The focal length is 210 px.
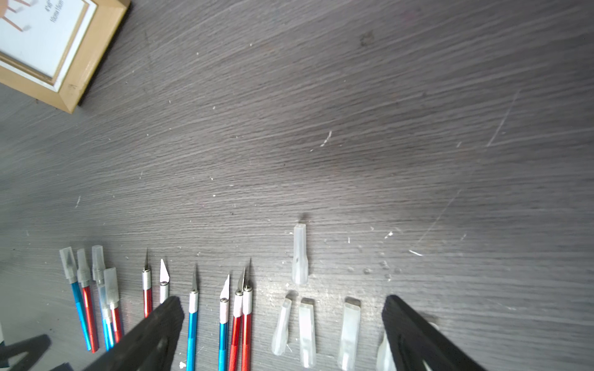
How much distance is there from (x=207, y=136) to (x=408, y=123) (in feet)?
0.52

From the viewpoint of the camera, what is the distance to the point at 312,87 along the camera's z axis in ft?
0.48

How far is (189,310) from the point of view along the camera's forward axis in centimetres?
8.4

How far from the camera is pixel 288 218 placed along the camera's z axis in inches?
6.53

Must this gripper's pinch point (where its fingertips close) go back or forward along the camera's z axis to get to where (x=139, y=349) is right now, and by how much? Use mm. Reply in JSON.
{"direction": "back", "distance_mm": 35}

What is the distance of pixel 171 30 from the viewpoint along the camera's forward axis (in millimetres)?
192

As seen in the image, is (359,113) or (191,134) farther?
(191,134)

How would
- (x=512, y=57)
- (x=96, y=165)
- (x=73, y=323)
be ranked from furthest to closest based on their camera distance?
(x=73, y=323) > (x=96, y=165) > (x=512, y=57)

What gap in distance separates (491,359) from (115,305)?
37.5 cm

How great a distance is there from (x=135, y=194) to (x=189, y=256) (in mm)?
98

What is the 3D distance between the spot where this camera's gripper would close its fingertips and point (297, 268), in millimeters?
60

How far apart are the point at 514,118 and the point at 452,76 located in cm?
3.7

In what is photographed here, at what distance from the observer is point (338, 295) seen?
0.16 metres

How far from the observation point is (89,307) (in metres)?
0.29

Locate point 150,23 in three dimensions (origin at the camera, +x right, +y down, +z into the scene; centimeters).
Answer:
(-13.2, -14.8, 20.1)

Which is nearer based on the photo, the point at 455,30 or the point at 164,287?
the point at 455,30

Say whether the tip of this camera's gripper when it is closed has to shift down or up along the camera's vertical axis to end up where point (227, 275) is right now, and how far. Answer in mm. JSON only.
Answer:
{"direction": "down", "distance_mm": 29}

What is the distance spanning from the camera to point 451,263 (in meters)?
0.12

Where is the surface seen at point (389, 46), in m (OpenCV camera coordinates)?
(0.062, -0.080, 0.127)

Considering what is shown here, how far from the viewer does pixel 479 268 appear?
0.392 ft

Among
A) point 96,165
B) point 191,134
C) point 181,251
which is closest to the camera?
point 191,134

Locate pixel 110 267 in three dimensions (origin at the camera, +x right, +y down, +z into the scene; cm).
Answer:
(-24.1, 10.3, 28.3)

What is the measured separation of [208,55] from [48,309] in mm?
495

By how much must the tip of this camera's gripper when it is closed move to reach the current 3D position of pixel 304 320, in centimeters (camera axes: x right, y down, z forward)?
(1.3, 4.8, 6.9)

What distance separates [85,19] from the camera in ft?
0.64

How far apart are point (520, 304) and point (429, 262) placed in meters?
0.04
